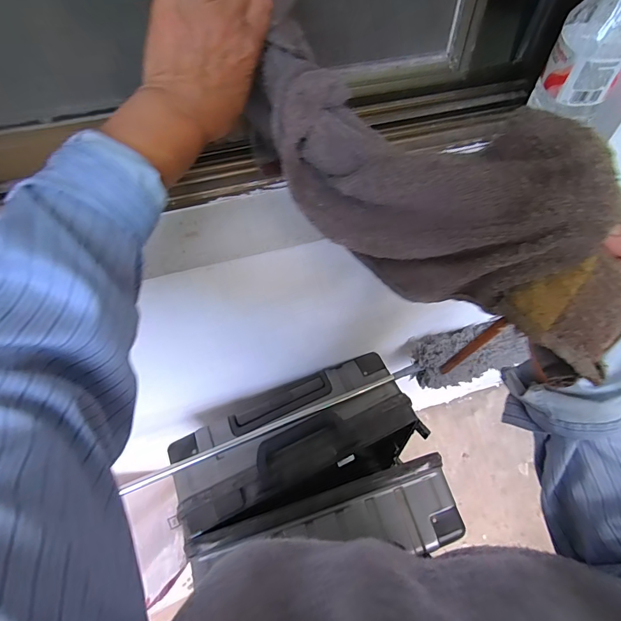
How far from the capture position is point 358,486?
659 millimetres

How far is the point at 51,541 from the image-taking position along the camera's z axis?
171mm

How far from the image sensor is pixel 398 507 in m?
0.643

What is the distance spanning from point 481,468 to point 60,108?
1.333 meters

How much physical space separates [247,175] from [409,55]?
23.7cm

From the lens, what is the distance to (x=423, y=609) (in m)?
0.214

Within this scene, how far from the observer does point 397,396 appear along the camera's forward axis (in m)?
0.709

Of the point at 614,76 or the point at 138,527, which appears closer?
the point at 614,76

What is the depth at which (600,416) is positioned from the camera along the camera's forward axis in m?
0.260

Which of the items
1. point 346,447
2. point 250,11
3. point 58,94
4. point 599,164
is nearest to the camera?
point 599,164

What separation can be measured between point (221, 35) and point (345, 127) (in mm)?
113

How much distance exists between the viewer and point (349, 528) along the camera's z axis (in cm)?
62.6

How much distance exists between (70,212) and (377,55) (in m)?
0.378

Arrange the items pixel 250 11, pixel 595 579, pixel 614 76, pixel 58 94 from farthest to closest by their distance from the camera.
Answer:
pixel 58 94
pixel 614 76
pixel 250 11
pixel 595 579

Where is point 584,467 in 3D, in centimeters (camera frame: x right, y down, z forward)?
(19.8, 11.3, 28.3)

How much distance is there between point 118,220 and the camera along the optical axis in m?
0.254

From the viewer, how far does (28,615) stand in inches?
5.95

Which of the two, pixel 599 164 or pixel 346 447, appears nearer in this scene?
pixel 599 164

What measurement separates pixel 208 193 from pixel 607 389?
0.420 m

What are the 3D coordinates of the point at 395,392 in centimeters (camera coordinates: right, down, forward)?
(15.6, 14.5, 71.9)

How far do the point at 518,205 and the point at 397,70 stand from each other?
0.348m

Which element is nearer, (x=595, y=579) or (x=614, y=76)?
(x=595, y=579)

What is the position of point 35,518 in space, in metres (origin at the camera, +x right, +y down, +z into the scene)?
(-0.106, 0.080, 0.170)
